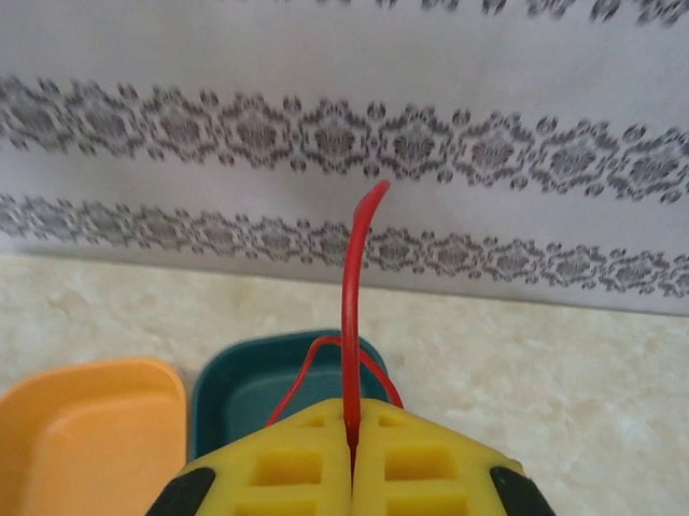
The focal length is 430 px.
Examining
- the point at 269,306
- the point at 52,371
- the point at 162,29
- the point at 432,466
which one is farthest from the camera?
the point at 269,306

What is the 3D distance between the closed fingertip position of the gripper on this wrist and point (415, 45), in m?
0.237

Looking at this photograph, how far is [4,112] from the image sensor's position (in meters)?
0.329

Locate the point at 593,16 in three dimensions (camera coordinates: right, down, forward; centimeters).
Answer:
(13.7, -13.6, 23.1)

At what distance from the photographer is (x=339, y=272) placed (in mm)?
467

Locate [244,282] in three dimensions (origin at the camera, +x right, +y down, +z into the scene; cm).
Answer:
(-11.4, 2.2, 48.5)

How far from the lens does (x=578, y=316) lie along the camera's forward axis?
466 mm

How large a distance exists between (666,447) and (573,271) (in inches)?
7.16

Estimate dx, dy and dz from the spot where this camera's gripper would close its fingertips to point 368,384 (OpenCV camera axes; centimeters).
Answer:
(2.2, 7.9, 30.3)

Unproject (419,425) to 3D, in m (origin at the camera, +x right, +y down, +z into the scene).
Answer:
(0.014, 0.030, 0.078)

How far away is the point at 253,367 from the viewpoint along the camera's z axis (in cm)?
39.9

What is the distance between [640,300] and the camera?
0.451 meters

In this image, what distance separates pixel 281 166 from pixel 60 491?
1.107 ft

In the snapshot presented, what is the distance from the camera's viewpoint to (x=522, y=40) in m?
0.246

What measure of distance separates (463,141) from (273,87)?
0.461 ft

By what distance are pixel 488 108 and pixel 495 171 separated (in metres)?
0.060

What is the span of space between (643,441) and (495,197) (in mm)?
275

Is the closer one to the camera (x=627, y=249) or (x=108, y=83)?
(x=108, y=83)

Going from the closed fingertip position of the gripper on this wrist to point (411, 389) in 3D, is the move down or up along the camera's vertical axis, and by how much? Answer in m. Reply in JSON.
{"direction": "down", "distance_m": 0.091}

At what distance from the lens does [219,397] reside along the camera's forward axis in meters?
0.386

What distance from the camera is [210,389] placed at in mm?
368

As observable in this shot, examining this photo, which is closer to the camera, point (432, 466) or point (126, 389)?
point (432, 466)

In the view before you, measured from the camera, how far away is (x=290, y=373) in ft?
1.374

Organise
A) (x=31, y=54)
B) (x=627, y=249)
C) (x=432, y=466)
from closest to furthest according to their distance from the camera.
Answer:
(x=432, y=466)
(x=31, y=54)
(x=627, y=249)

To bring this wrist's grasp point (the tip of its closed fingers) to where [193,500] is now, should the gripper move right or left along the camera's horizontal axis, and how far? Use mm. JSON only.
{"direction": "left", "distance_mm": 21}

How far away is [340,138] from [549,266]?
9.87 inches

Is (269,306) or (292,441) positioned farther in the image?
(269,306)
